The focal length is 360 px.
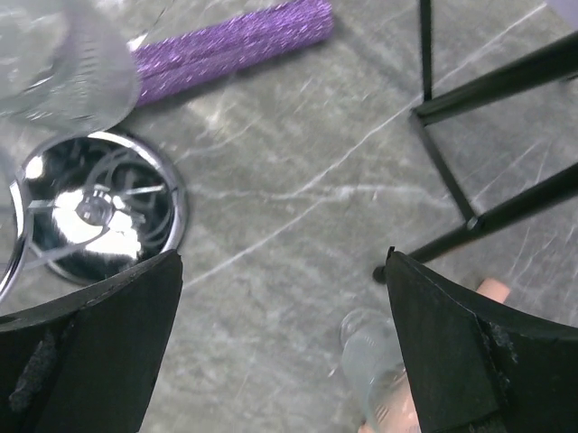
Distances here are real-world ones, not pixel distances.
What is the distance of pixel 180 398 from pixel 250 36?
34.7 centimetres

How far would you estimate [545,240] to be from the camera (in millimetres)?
374

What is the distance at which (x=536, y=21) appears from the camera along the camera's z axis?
0.348 metres

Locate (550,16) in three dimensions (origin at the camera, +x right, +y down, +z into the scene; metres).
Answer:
(0.253, -0.196, 0.349)

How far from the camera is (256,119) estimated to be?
13.05 inches

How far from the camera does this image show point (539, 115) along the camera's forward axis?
1.177ft

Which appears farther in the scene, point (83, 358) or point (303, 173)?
point (303, 173)

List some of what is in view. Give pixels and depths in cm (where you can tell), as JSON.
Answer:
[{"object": "purple glittery stick", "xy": [235, 41], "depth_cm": 29.8}, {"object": "clear glass", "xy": [371, 352]}]

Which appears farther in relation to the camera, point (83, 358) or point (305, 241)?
point (305, 241)

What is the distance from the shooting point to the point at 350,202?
1.144 feet

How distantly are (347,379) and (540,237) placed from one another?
25.3 centimetres

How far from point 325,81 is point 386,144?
0.084 metres

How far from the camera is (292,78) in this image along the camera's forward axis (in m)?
0.331

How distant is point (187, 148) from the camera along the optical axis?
1.075ft

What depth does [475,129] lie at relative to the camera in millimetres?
354

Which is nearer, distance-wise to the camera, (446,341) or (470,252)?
(446,341)

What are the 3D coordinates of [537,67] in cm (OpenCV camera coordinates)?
(12.8, -7.8, 18.6)
